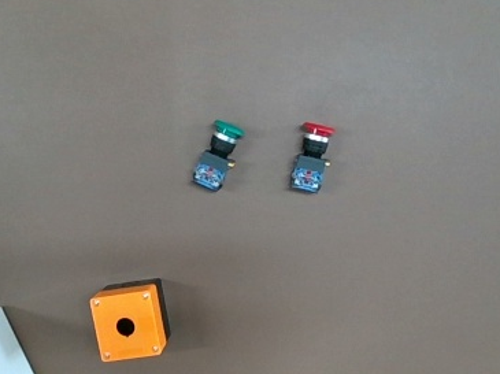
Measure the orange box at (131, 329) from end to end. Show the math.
True size ≈ 8.6 cm
Edges: (124, 284), (136, 357)
Size in pixels = √((136 - 124)² + (357 - 284)²) = 74 px
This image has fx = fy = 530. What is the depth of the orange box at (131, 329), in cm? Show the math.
Distance from the camera = focal length · true size / size in pixels = 530 · 8.6 / 74 = 61.6 cm
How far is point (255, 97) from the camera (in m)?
0.634
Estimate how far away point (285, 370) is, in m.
0.681
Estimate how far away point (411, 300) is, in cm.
66.2
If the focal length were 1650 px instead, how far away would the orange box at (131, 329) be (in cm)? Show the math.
Distance from the camera = focal length · true size / size in pixels = 1650 · 8.6 / 74 = 191.8 cm
